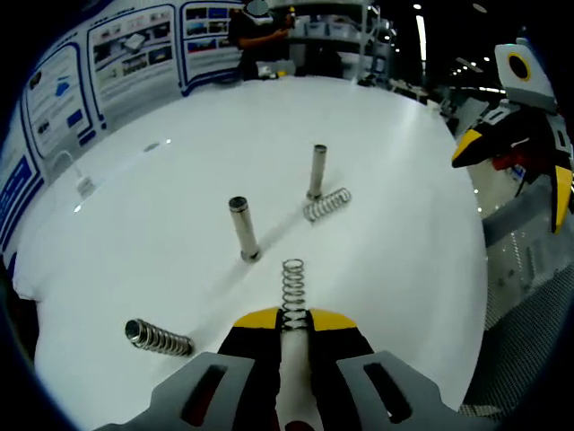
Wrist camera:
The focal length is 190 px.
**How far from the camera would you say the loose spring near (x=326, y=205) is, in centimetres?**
It's roughly 19.0 cm from the lens.

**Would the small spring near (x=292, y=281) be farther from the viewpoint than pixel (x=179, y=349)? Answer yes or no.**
Yes.

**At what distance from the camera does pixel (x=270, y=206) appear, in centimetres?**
Somewhere near 18.8 cm.

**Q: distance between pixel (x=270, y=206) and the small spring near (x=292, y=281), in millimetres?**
The distance is about 81 mm.

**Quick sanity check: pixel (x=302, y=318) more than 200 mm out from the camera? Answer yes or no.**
No.

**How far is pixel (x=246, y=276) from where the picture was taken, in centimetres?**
Maybe 13.8 cm.

